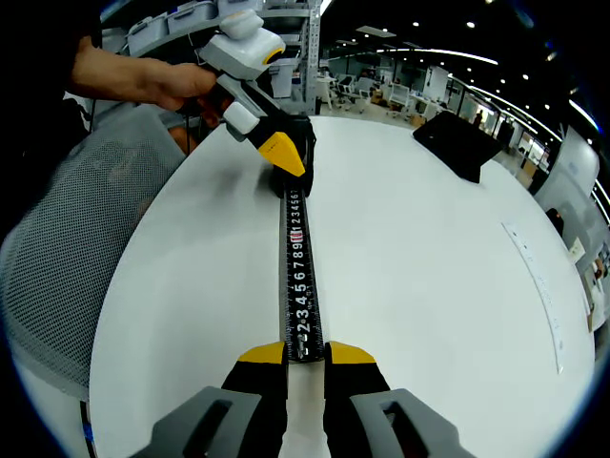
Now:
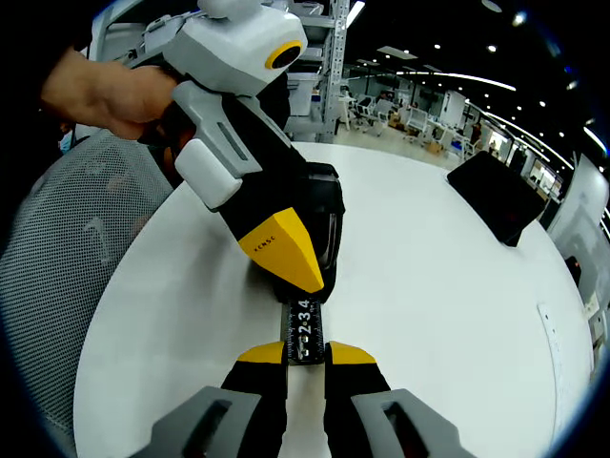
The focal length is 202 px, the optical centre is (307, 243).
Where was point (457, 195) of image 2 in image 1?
[422, 148]
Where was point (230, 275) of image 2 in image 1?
[244, 191]
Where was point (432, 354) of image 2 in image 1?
[394, 229]
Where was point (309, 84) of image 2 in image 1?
[289, 68]
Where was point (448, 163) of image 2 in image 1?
hidden
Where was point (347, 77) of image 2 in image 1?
[327, 58]
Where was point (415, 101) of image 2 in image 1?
[397, 77]
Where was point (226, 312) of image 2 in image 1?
[244, 209]
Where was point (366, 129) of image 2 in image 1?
[348, 107]
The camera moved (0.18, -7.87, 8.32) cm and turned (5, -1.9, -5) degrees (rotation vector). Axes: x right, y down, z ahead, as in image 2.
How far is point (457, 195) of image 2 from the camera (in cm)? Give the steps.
In image 1: (422, 148)
Lens distortion: too large to triangulate
Estimated depth ≈ 34.4 cm
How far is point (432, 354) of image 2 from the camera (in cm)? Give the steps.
In image 1: (394, 229)
Lens distortion: too large to triangulate
Estimated depth ≈ 12.4 cm
